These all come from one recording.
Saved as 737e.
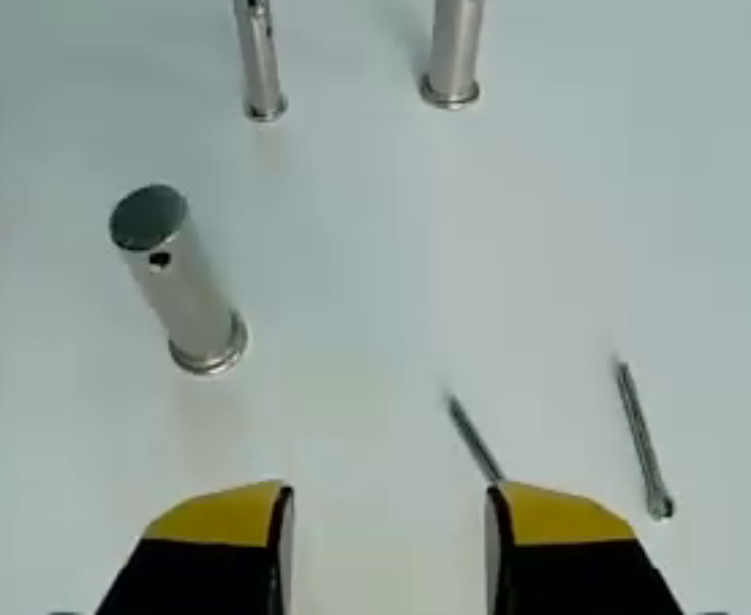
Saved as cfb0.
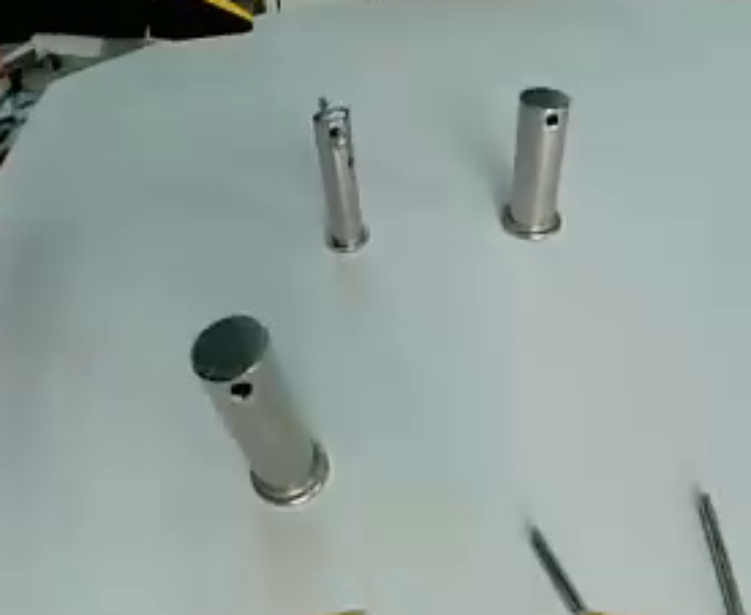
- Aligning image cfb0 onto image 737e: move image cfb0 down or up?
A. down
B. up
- B
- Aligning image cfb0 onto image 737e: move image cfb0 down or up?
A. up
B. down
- A
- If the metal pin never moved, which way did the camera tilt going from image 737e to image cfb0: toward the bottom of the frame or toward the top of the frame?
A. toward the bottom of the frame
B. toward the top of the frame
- B
